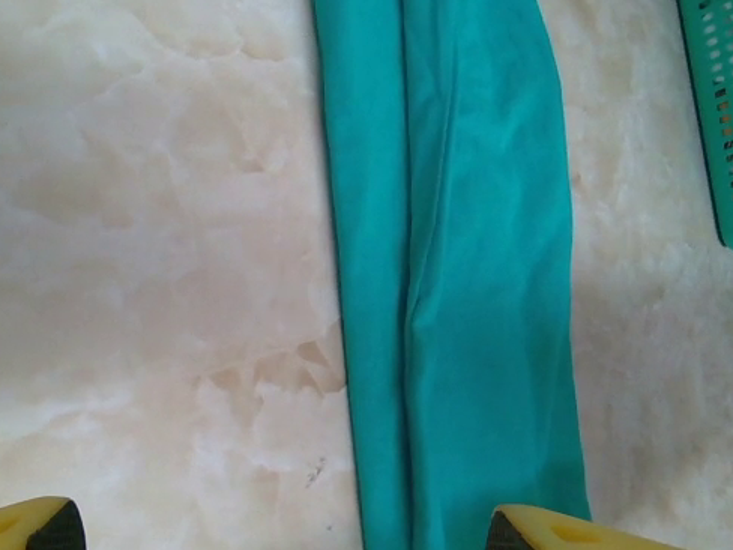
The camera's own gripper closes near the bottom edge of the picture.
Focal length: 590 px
Which way should the end effector shift to line up with the teal strip at (x=470, y=295), left or right? right
gripper pushed 80 millimetres where it points... still short of the teal strip at (x=470, y=295)? yes
